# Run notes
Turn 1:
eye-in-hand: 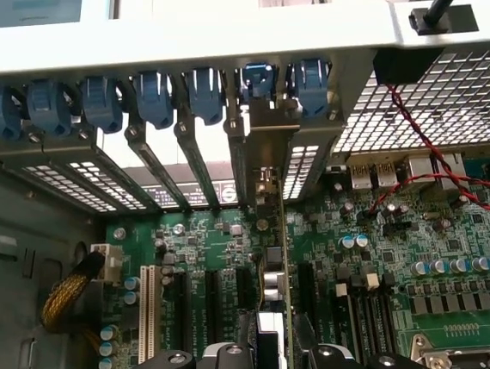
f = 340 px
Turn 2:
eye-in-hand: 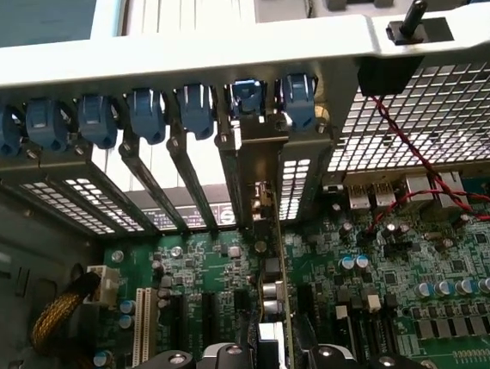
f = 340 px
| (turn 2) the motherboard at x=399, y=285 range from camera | 21.6 cm |
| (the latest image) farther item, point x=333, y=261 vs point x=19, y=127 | Point x=333, y=261 |
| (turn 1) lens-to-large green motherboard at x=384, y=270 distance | 22.2 cm |
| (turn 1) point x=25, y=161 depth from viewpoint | 14.3 cm |
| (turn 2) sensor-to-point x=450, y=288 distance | 20.7 cm |
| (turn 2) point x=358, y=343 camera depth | 19.9 cm |
